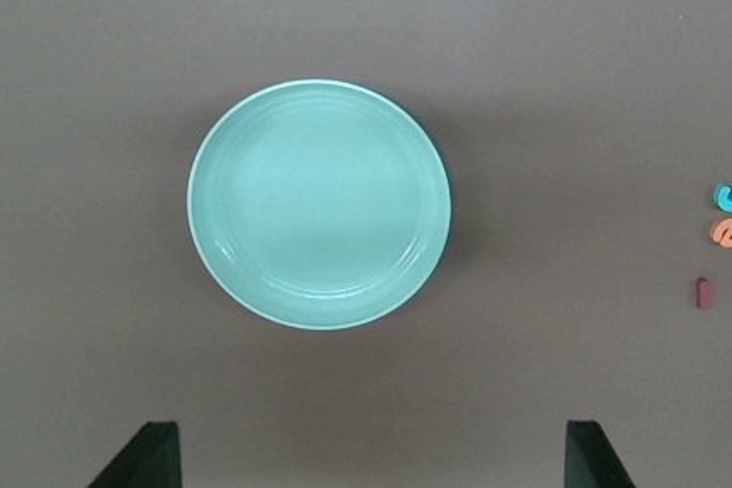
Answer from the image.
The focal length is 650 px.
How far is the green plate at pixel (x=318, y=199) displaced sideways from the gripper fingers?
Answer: 6.6 centimeters to the left
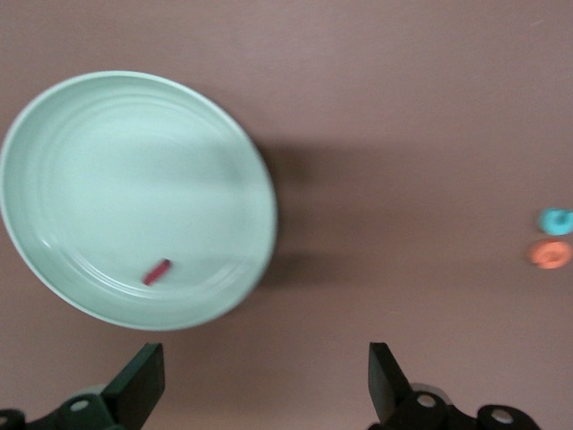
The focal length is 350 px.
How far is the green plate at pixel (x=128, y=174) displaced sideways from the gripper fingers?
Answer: 11.2 centimeters to the left
